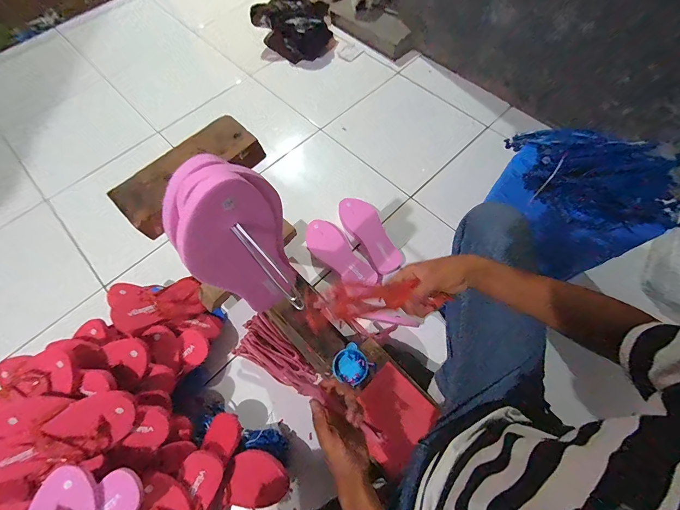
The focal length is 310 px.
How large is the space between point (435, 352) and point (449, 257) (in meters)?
0.330

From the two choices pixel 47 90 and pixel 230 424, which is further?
pixel 47 90

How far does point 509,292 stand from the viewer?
45.6 centimetres

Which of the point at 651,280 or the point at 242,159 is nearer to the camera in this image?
the point at 242,159

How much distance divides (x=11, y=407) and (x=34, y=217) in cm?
97.8

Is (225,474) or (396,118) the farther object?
(396,118)

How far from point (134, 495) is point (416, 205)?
0.850m

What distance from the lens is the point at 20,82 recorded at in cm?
111.3

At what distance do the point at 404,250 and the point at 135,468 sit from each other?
0.706 m

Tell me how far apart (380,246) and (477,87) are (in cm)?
73.9

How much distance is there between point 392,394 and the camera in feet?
2.038

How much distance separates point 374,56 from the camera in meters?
1.156

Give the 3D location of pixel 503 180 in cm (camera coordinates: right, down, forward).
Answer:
(34.5, -15.8, 65.1)

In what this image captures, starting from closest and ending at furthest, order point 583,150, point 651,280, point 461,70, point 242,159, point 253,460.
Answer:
1. point 242,159
2. point 583,150
3. point 253,460
4. point 651,280
5. point 461,70

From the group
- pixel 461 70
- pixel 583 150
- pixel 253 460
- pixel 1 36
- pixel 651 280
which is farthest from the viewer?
pixel 1 36

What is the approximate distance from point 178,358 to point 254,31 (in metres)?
1.171

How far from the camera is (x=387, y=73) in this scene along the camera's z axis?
45.23 inches

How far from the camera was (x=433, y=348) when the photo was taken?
2.342ft

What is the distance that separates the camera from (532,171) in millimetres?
602

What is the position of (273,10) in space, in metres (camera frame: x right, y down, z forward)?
(-0.244, -0.902, 1.137)

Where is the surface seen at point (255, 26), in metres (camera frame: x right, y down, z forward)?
(-0.312, -0.848, 1.145)

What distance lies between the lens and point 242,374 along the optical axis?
723 mm

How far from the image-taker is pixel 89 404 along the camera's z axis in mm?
506
